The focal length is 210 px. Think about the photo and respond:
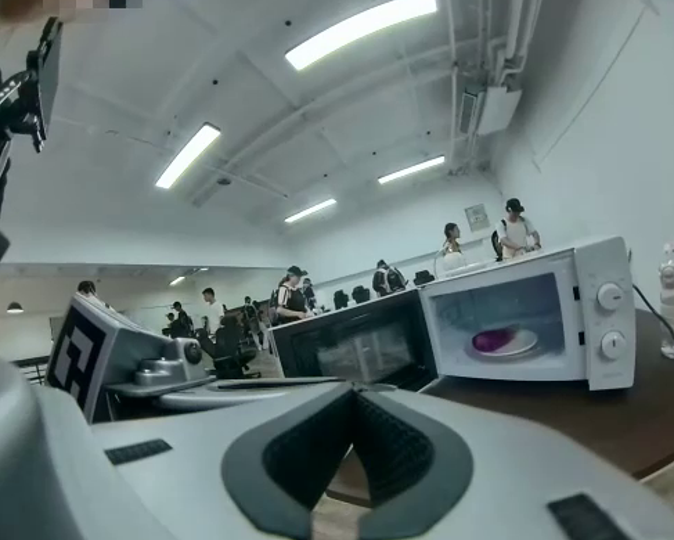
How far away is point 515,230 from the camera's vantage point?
2150 mm

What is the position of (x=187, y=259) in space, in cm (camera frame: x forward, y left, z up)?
(341.9, 271.9, 20.3)

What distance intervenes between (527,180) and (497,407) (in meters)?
3.860

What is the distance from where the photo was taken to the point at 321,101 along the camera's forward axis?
232.9cm

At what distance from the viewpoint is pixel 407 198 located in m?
4.354

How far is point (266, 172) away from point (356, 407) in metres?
4.113

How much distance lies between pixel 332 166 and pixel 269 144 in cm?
132.0

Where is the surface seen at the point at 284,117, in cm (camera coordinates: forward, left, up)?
(251.7, 75.0, 210.3)

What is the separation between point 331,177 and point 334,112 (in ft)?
5.626

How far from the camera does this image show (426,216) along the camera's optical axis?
165.28 inches

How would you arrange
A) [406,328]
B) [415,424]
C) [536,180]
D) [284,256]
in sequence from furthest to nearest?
[284,256], [536,180], [406,328], [415,424]

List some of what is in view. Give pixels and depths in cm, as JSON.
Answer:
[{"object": "eggplant", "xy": [497, 337], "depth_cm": 37.7}]

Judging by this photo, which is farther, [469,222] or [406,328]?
[469,222]

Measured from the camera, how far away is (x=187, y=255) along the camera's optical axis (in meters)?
3.426

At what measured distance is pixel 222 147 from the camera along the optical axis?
273.2 centimetres

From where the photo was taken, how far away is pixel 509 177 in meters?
2.983

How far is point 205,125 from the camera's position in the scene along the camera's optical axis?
1.653m

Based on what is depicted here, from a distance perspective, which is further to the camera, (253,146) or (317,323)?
(253,146)
